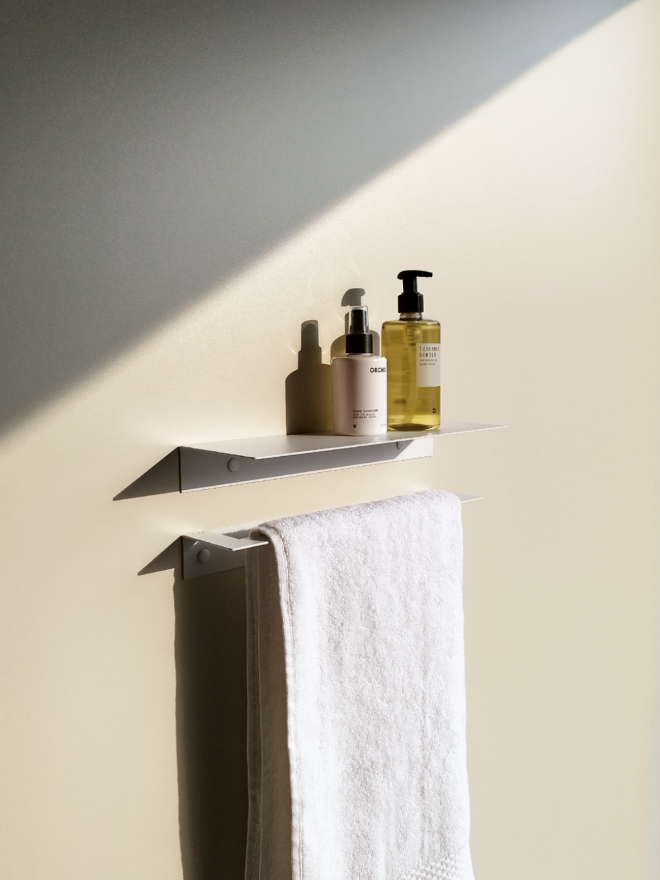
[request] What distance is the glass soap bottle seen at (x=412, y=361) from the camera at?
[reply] Roughly 4.6ft.
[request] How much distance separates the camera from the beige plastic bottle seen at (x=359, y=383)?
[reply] The depth is 4.4ft.
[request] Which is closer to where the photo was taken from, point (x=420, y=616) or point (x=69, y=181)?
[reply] Point (x=69, y=181) is closer.
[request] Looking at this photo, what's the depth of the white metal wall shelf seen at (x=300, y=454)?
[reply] It's about 4.3ft away.
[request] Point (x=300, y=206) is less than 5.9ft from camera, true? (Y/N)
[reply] Y
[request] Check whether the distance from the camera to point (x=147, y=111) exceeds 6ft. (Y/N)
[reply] N
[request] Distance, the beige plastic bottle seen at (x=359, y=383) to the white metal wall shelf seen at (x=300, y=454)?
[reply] 0.4ft
